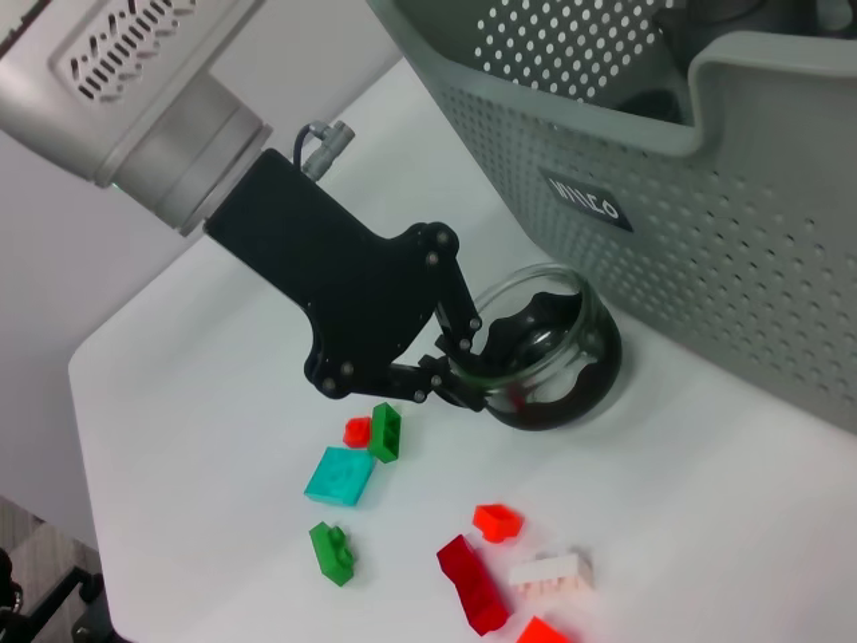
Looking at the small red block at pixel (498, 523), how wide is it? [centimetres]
roughly 2 centimetres
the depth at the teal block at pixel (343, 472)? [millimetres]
roughly 444 millimetres
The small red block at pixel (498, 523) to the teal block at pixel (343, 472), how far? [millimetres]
roughly 114 millimetres
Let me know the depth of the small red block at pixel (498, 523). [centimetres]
roughly 36 centimetres
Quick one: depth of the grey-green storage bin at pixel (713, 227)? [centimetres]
roughly 26 centimetres
